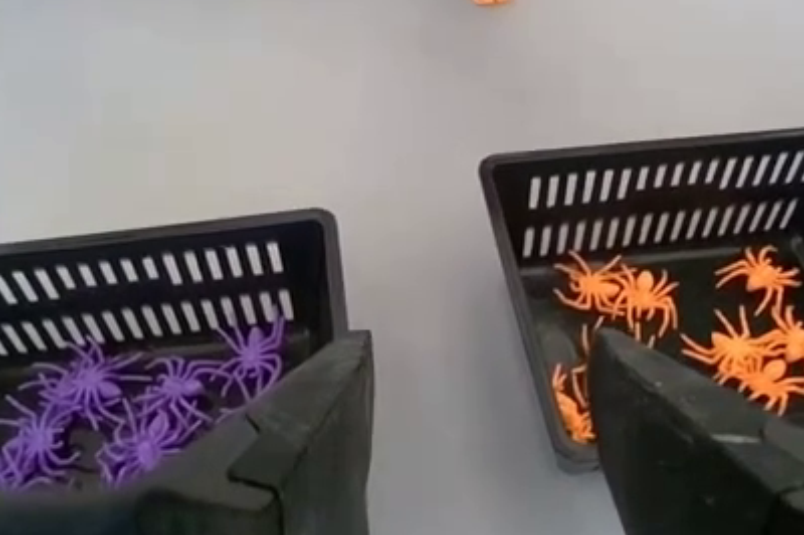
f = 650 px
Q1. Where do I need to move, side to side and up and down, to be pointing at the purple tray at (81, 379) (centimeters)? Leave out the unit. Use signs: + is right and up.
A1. [-13, -7]

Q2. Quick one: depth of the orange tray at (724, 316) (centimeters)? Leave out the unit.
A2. 25

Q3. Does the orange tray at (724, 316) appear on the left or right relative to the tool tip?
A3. right

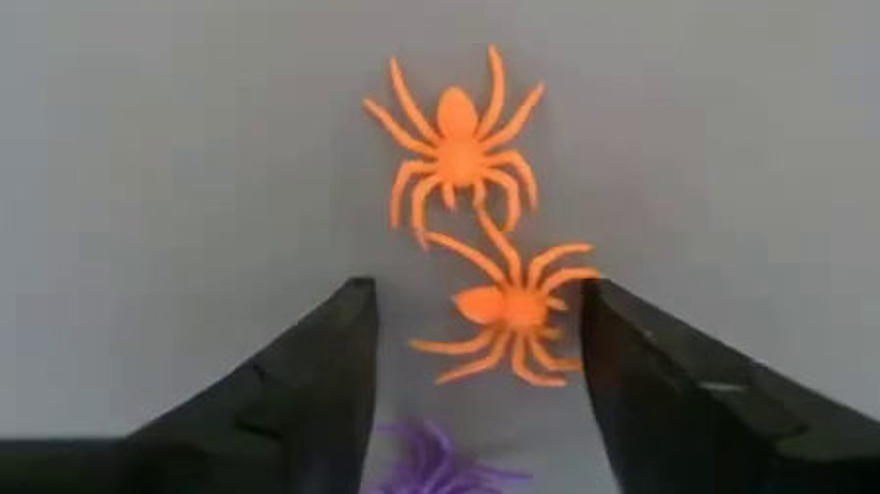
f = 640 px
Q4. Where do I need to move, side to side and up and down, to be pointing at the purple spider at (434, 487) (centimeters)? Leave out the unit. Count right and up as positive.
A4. [-1, -3]

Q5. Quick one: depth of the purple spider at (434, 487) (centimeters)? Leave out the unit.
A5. 11

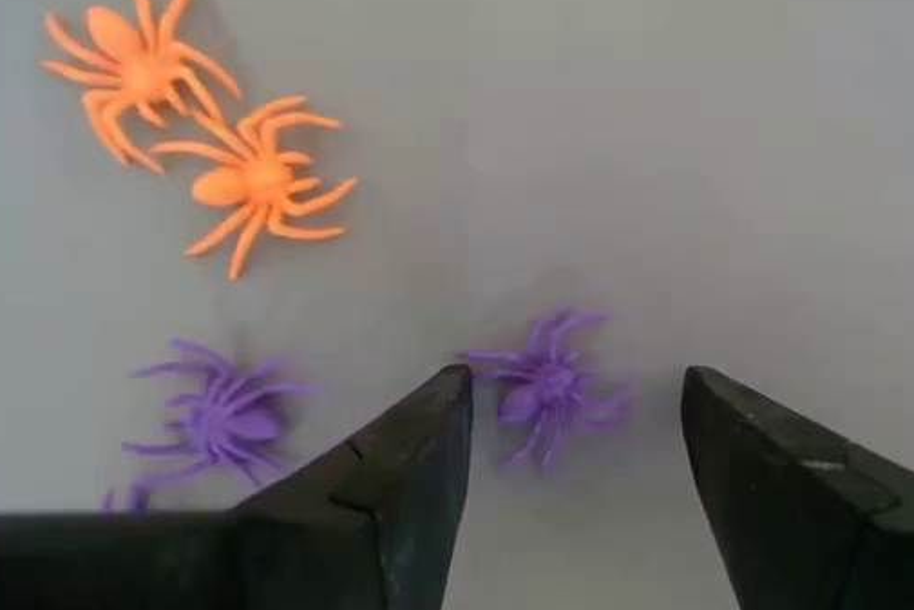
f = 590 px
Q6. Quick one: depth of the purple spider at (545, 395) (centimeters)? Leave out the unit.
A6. 11

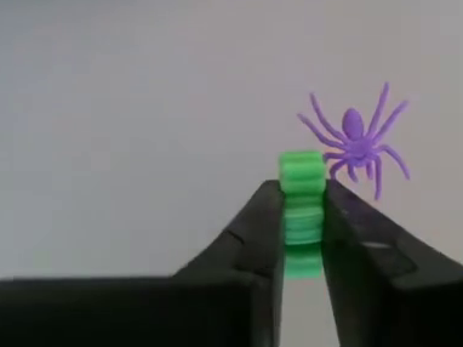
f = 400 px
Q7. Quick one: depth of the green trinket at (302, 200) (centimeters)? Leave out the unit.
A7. 10

